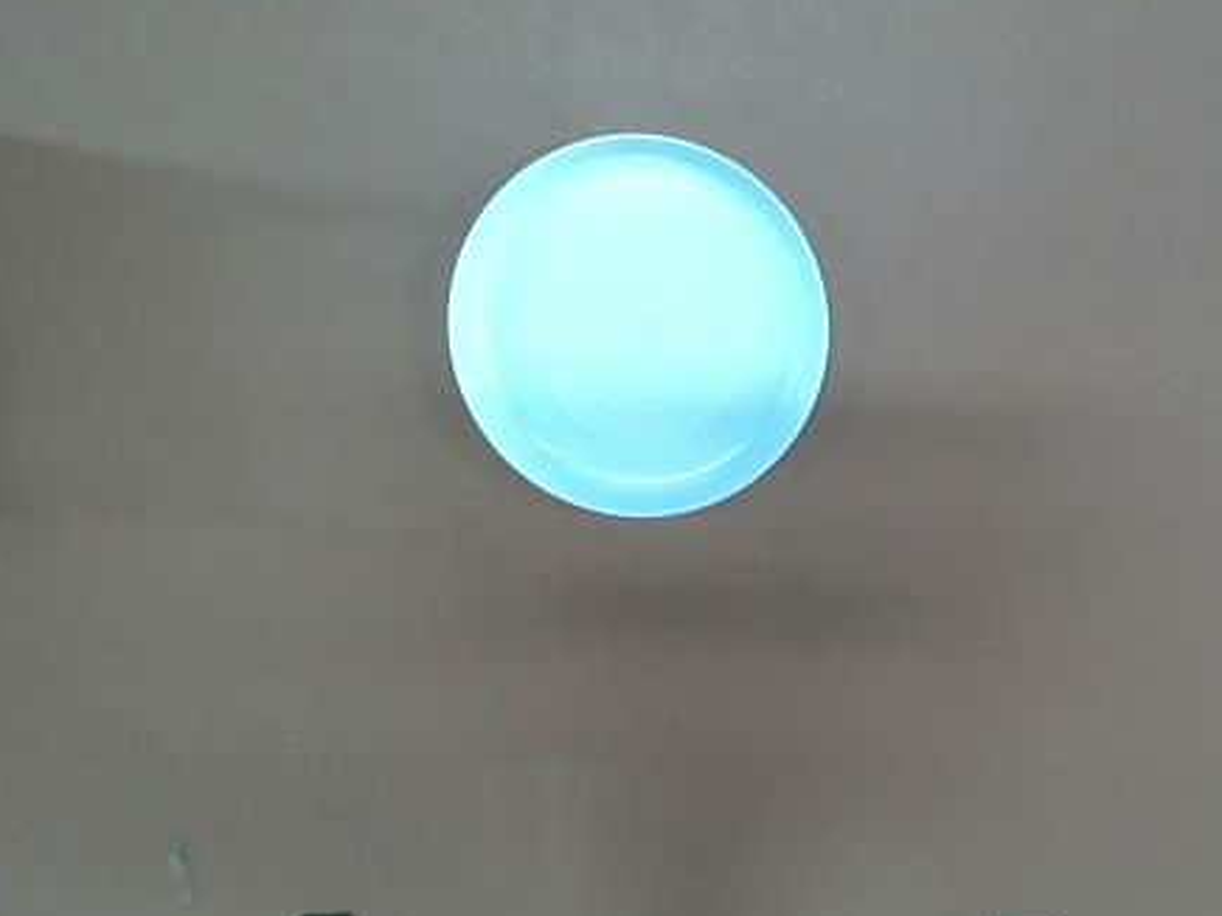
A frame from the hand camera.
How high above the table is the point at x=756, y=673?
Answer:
0mm
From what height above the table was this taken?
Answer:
559mm
